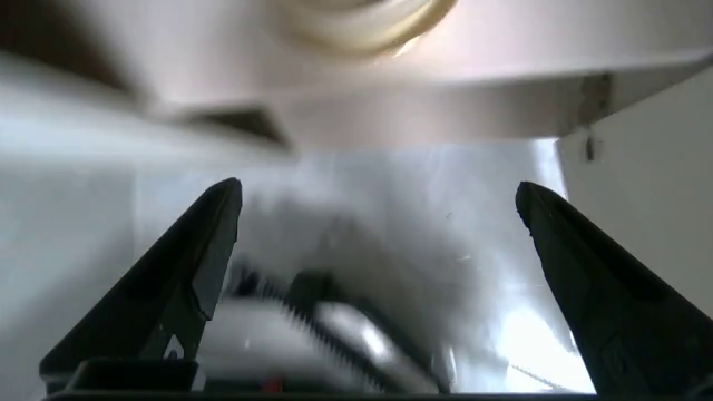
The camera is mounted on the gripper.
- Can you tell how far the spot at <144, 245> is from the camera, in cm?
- It's about 80.1 cm away.
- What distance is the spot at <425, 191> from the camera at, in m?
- About 0.656 m.
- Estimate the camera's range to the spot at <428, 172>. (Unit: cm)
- 65.5 cm or so.
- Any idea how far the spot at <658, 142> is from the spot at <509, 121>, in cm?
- My estimate is 19.7 cm.
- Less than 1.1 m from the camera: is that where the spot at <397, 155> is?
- Yes.
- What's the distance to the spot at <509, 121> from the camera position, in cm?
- Around 51.7 cm.
